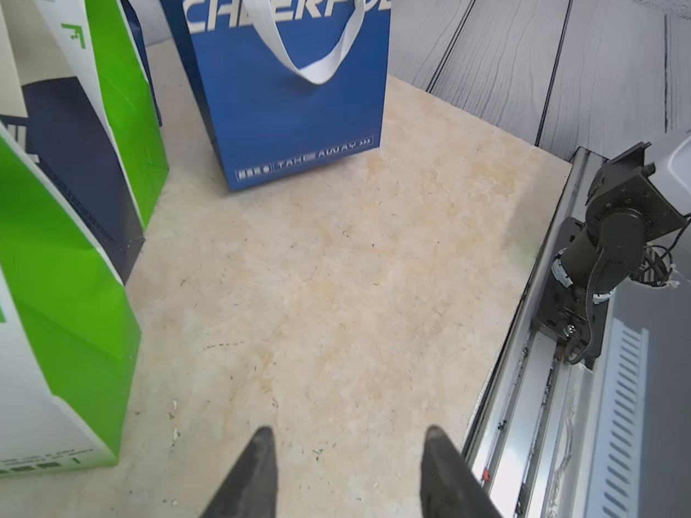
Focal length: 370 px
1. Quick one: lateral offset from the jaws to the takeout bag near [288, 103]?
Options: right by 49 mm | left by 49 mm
left by 49 mm
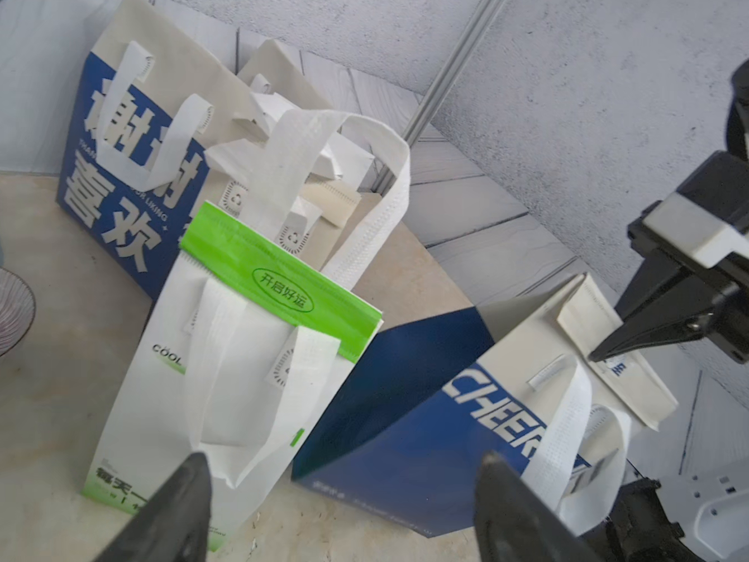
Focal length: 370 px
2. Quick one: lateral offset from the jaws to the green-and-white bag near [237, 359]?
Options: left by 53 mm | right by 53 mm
left by 53 mm
